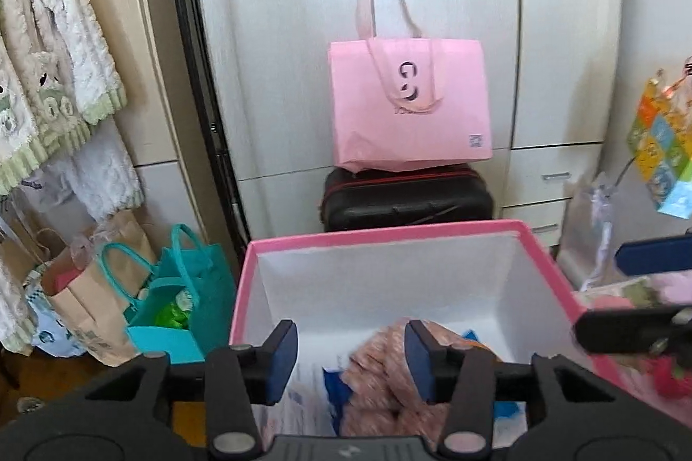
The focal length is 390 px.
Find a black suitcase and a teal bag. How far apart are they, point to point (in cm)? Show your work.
Black suitcase: at (370, 198), depth ~ 77.2 cm
Teal bag: at (206, 277), depth ~ 86.3 cm
Gap across the image ~ 40.5 cm
Depth gap = 86.3 - 77.2 = 9.1 cm
Total distance = sqrt(gap across the image**2 + depth gap**2) = sqrt(40.5**2 + 9.1**2) = 41.5 cm
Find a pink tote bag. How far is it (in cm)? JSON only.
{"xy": [411, 101], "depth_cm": 73.1}
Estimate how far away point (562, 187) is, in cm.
105.8
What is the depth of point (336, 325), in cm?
32.3
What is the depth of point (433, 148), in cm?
75.1
